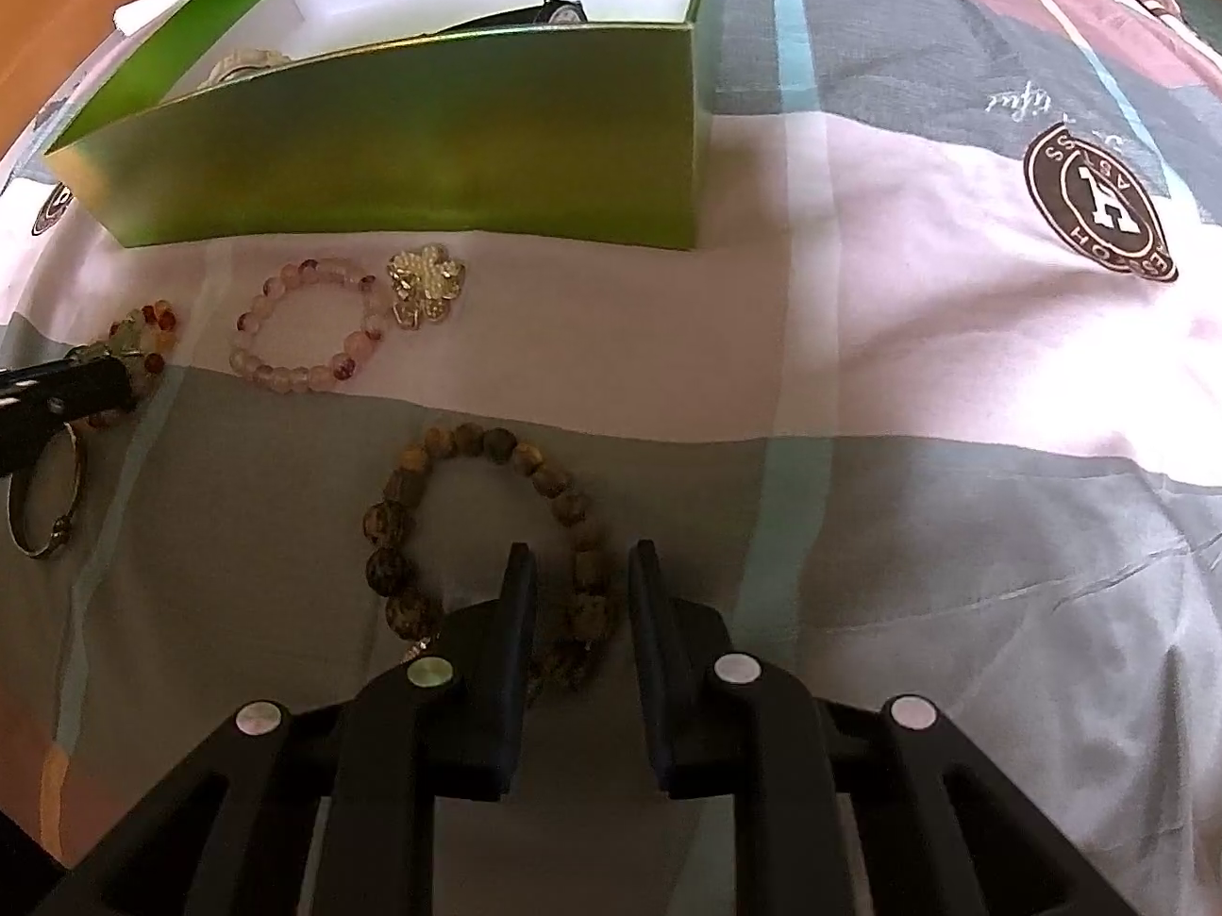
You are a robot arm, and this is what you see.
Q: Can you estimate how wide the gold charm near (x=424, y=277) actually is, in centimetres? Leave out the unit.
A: 2.1
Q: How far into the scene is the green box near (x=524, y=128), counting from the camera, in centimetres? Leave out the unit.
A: 13.0
